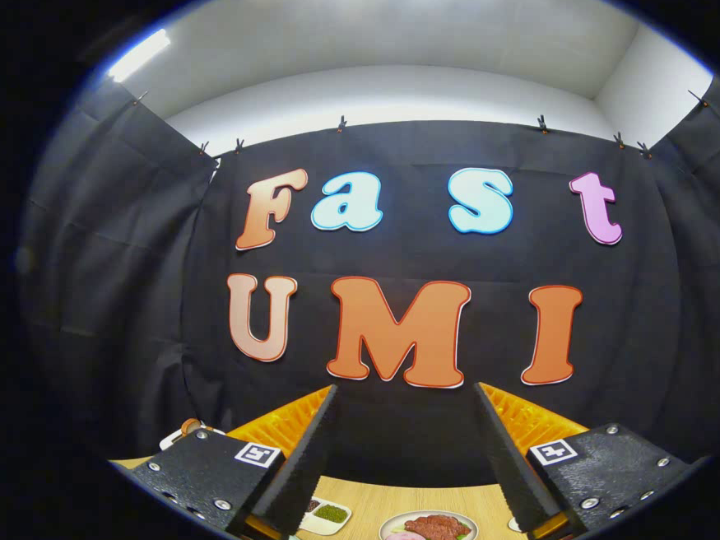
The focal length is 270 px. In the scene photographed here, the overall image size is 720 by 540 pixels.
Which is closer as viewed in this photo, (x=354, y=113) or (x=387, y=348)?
(x=387, y=348)

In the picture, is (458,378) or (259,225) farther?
(259,225)

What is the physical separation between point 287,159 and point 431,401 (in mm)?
1048

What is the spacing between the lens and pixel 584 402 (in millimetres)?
452

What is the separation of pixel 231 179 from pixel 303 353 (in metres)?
0.870

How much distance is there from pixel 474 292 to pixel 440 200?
305 millimetres

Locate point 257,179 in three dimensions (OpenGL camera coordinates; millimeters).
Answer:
(-416, 402, -962)

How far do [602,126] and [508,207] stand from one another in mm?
788

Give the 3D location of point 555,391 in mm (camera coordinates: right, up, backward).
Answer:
(487, -367, -492)

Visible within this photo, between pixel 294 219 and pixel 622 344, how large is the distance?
1.081 m

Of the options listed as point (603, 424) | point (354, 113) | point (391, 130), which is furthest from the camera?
point (354, 113)

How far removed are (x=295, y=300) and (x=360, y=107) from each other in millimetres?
917

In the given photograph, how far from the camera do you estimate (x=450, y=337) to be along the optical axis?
603 millimetres

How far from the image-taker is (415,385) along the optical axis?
60.8cm

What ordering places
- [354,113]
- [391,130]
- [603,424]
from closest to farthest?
1. [603,424]
2. [391,130]
3. [354,113]

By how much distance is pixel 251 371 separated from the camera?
786 millimetres

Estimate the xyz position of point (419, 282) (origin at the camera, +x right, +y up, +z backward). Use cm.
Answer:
(14.6, -3.6, -65.7)

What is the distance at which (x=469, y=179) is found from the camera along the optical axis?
689 millimetres

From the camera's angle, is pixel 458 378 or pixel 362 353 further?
pixel 362 353

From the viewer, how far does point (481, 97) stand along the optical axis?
80.1 centimetres

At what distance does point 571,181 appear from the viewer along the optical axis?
579mm

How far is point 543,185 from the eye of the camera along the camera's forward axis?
0.608m

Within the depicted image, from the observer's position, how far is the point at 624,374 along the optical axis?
0.417 metres
